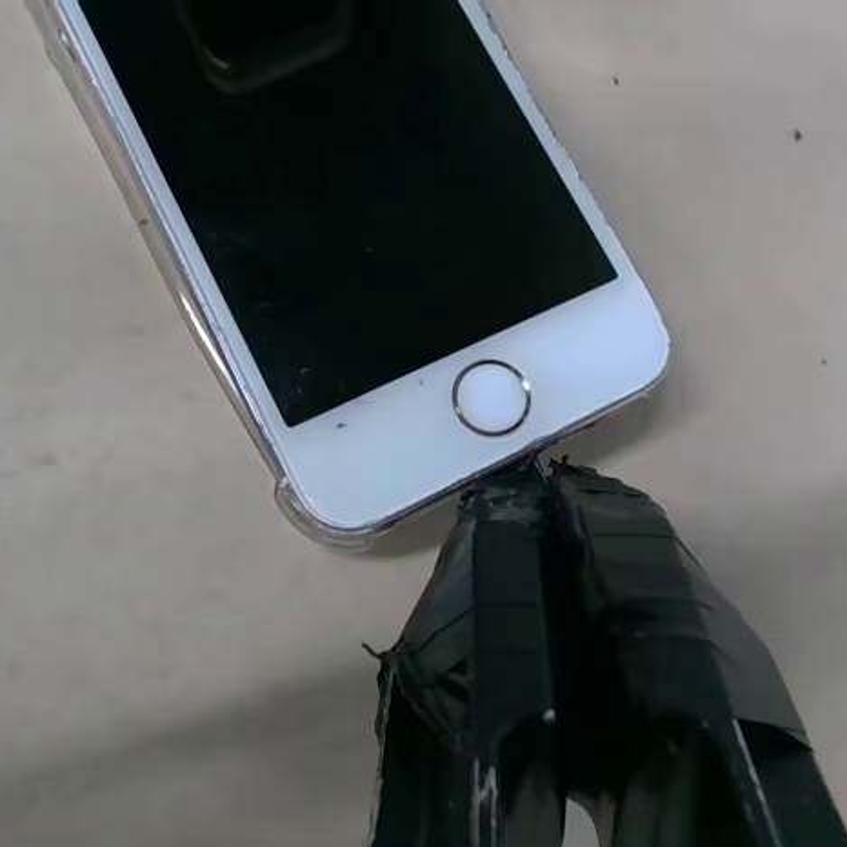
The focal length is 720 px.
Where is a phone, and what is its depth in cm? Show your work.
Pixel: (411, 295)
Edges: (172, 285), (531, 102)
Apparent span = sqrt((531 - 172)^2 + (285 - 102)^2) = 403 px
True span ≈ 6.0 cm
Distance from the camera = focal length * true span / apparent span = 720 * 6.0 / 403 = 10.7 cm
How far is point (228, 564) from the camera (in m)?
0.100
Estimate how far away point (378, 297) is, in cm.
10.0
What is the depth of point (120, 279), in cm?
10.4
